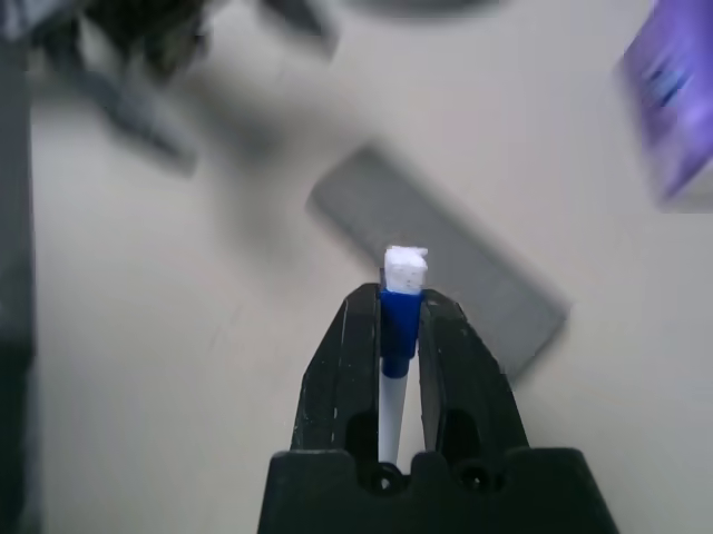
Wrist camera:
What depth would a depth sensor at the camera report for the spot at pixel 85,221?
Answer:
29.5 cm
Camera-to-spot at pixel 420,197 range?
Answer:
27.0 cm
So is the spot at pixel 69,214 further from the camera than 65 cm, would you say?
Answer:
no
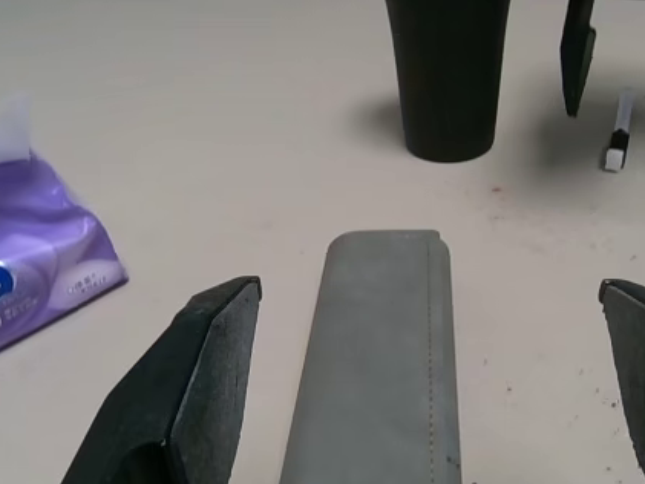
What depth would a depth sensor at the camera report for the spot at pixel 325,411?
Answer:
20.5 cm
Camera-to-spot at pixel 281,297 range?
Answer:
29.2 cm
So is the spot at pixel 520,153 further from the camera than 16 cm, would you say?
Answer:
yes
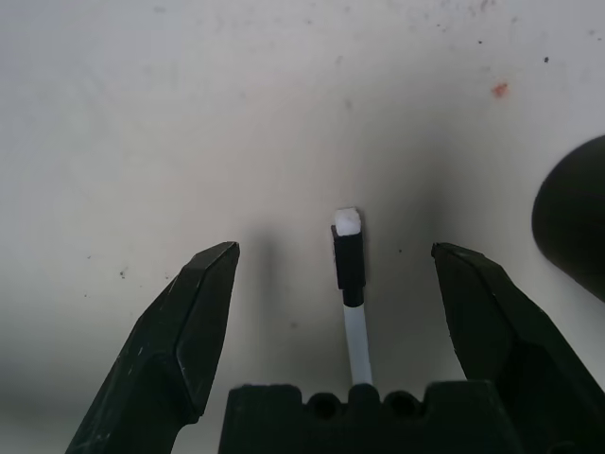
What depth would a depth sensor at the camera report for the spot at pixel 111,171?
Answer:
14.2 cm
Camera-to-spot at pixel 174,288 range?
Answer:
9.1 cm
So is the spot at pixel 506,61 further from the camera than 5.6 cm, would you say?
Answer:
yes
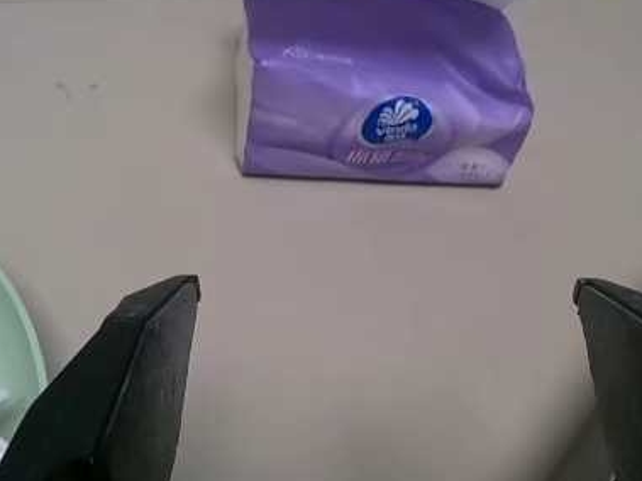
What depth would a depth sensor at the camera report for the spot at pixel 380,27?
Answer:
25.0 cm
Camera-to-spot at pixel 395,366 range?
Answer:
22.4 cm
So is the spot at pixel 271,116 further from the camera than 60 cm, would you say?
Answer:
no
